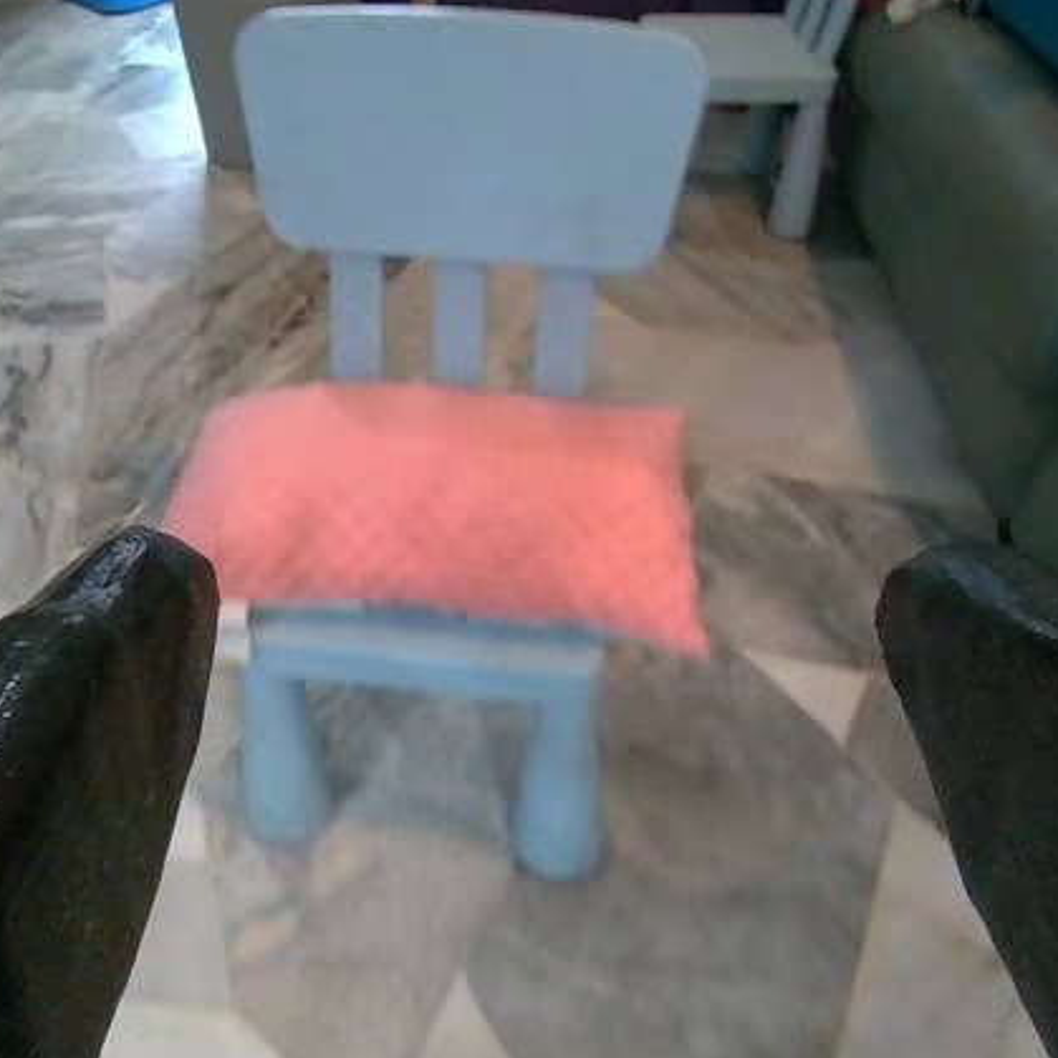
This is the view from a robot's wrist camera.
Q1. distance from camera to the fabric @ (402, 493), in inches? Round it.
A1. 31 in

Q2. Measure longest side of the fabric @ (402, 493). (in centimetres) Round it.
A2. 41 cm

